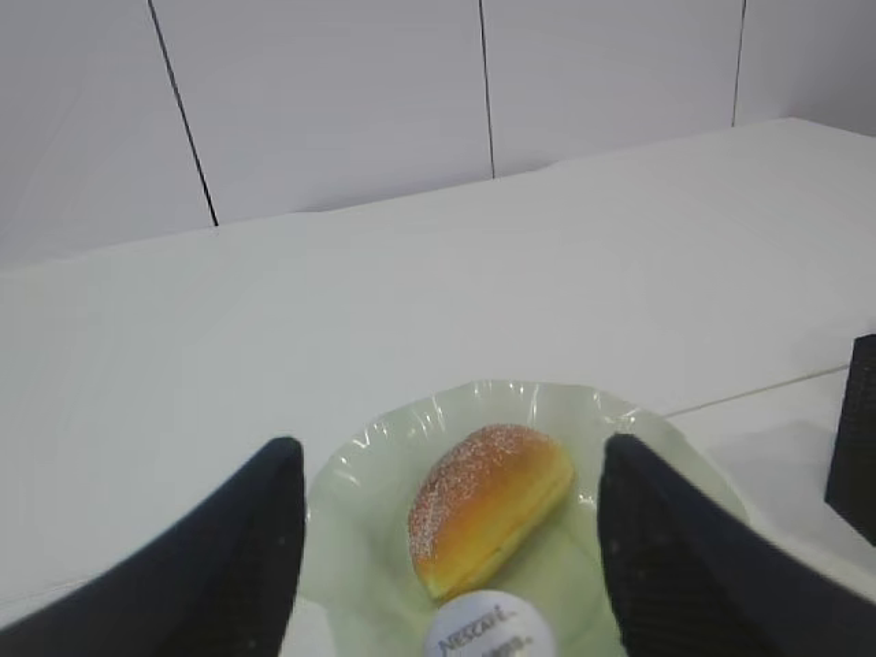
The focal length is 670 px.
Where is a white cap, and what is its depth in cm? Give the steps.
Pixel: (490, 630)
Edges: (431, 623), (546, 623)
Size in the image = 546 - 431 = 115 px
Real size ≈ 2.6 cm
Depth = focal length * real size / size in the image = 670 * 2.6 / 115 = 15.1 cm
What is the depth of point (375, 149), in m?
0.93
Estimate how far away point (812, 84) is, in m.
1.05
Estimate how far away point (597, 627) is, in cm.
33.3
